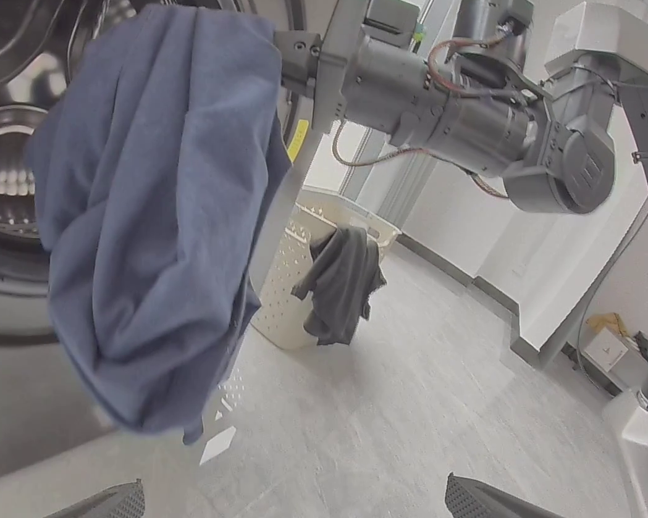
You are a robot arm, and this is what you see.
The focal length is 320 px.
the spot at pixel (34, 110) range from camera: 34.2 cm
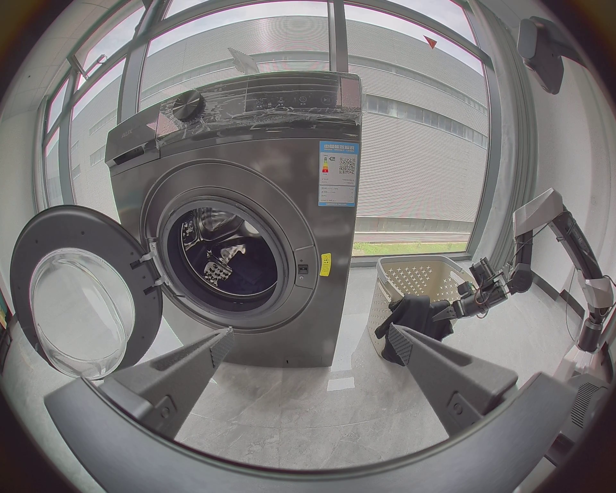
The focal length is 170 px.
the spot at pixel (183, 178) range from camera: 26.1 cm
